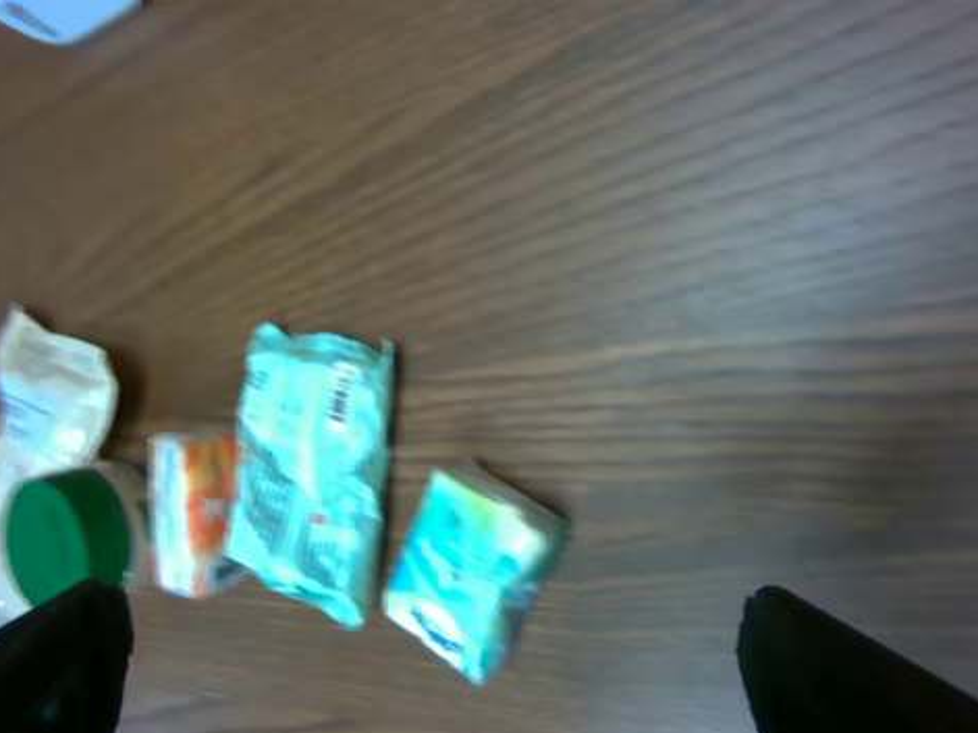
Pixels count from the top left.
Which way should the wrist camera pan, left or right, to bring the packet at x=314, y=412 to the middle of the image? left
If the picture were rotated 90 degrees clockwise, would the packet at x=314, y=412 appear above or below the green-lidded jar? below
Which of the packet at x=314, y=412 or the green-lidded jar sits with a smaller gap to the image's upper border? the packet
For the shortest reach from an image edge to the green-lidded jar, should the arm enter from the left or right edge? left
